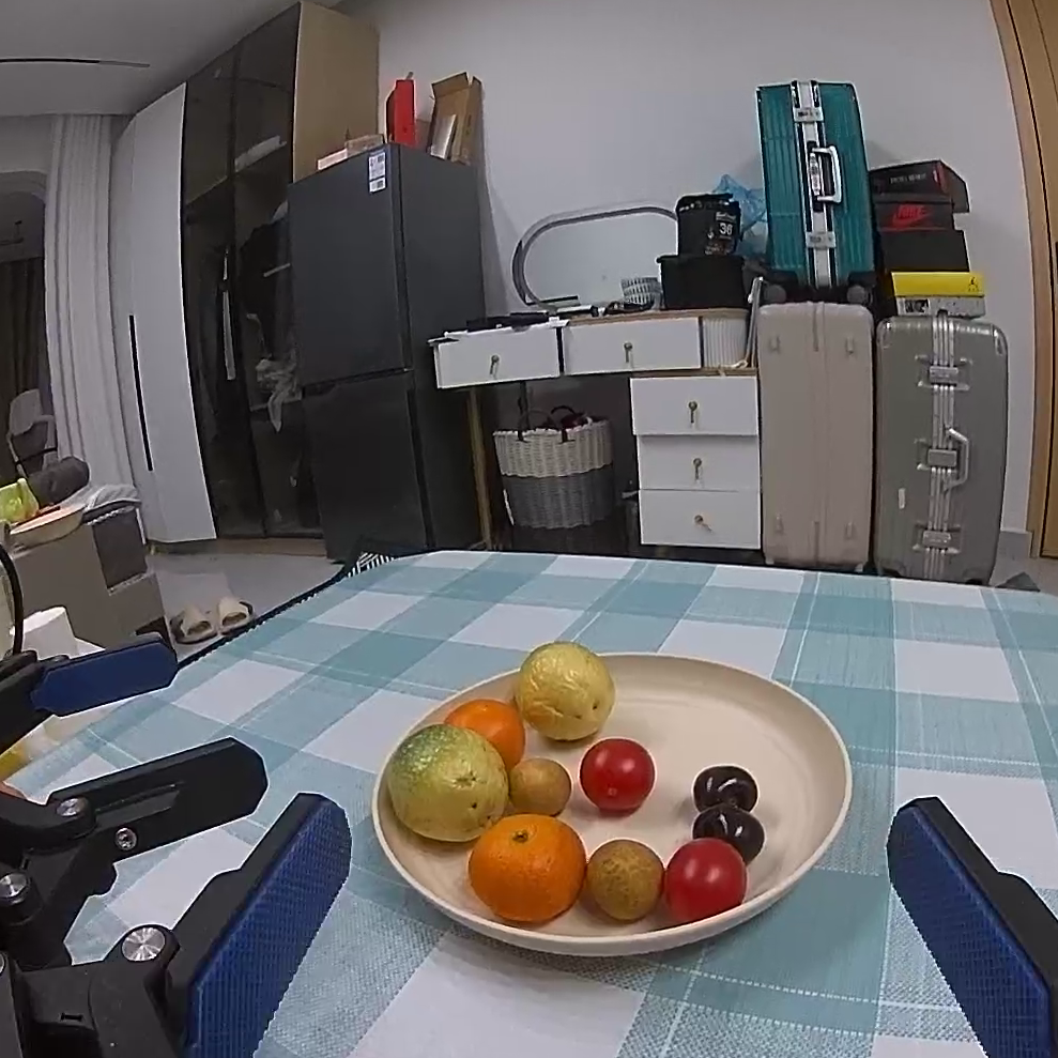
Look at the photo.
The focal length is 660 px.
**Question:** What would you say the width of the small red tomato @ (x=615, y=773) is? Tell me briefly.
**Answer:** The small red tomato @ (x=615, y=773) is approximately 2.9cm in width.

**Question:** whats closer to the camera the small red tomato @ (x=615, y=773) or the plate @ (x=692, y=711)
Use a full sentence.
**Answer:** The nearer to the camera, of the small red tomato @ (x=615, y=773) and the plate @ (x=692, y=711), is the small red tomato.

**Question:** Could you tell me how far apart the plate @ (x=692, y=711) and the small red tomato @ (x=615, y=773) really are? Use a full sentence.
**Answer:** The distance separating the plate @ (x=692, y=711) and the small red tomato @ (x=615, y=773) is roughly 7.9cm.

